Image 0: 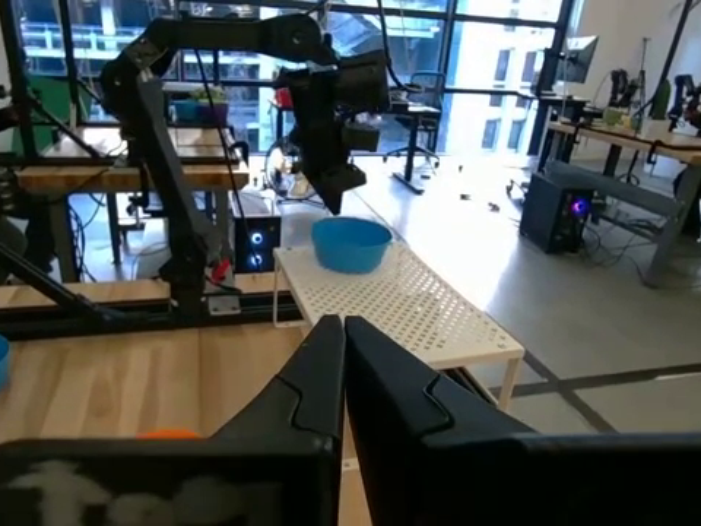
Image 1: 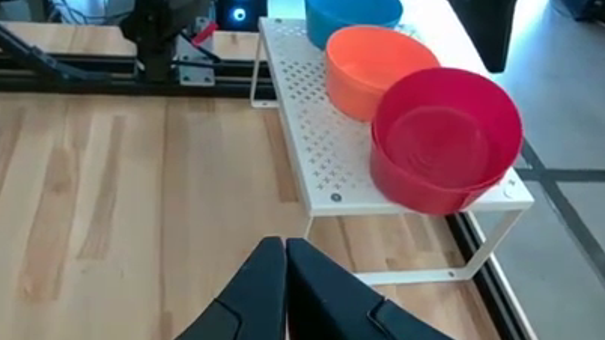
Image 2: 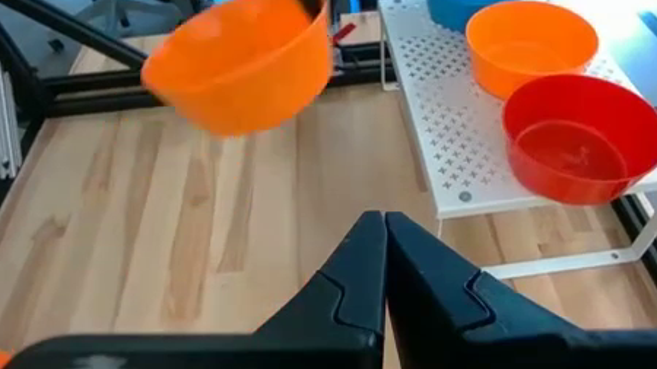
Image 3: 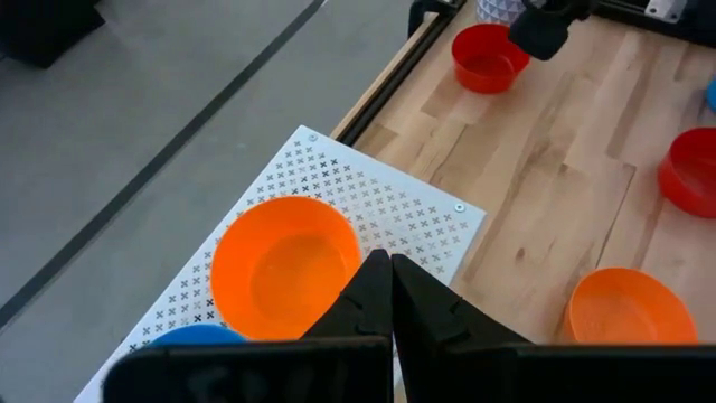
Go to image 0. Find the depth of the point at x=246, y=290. Approximately 34.4 inches
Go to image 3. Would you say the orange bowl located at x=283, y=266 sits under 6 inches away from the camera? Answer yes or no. No
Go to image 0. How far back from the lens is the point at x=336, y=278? Approximately 26.0 inches
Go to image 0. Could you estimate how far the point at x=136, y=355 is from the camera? Approximately 26.5 inches
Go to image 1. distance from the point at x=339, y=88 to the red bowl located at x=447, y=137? Approximately 4.6 inches
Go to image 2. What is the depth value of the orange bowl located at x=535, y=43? Approximately 18.2 inches
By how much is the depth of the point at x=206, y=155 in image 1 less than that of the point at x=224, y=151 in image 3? 38.9 inches
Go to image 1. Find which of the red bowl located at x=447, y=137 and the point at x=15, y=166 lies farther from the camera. The point at x=15, y=166
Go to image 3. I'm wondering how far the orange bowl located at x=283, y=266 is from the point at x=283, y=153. Approximately 4.9 inches
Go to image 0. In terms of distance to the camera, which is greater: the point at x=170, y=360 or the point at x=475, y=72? The point at x=475, y=72
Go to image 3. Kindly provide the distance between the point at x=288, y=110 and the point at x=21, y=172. Approximately 50.5 inches
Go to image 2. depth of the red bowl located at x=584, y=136 Approximately 15.6 inches
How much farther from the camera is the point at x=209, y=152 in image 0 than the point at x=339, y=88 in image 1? 54.5 inches
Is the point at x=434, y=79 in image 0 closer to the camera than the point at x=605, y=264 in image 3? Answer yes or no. No
